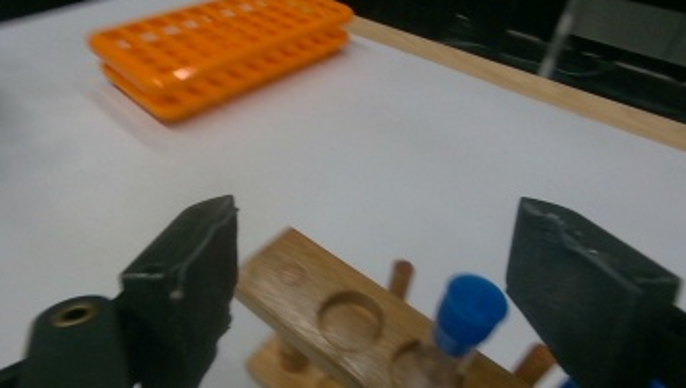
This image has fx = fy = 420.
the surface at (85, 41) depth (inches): 18.5
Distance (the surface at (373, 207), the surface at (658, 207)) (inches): 8.6
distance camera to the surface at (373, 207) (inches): 11.9
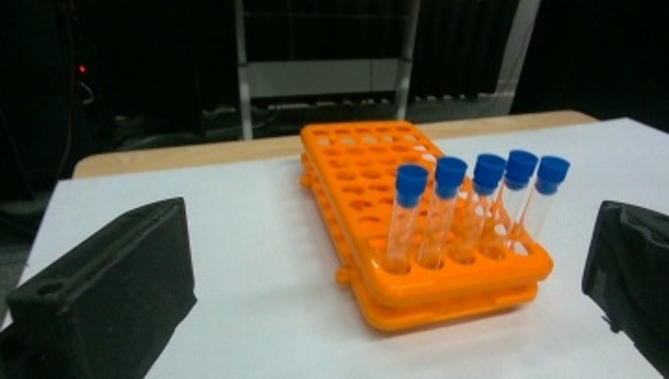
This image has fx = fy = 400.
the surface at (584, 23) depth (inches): 49.3
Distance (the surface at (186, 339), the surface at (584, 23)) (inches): 58.0
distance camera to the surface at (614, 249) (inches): 3.0
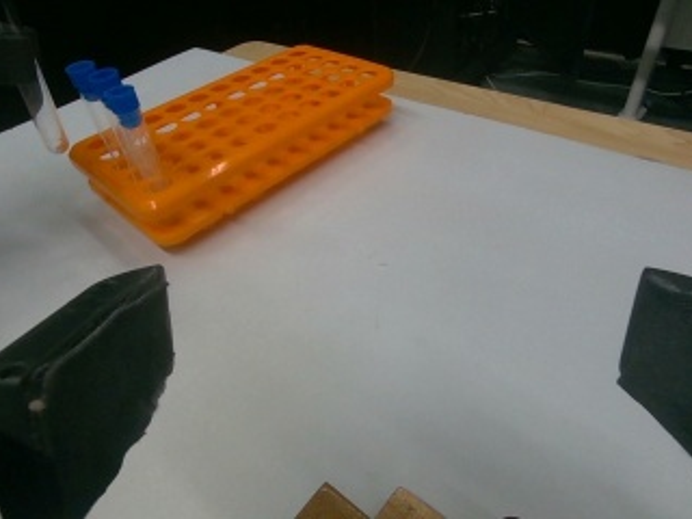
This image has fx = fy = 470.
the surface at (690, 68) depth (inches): 67.1
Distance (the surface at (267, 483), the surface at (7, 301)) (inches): 8.7
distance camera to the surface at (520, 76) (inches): 73.4
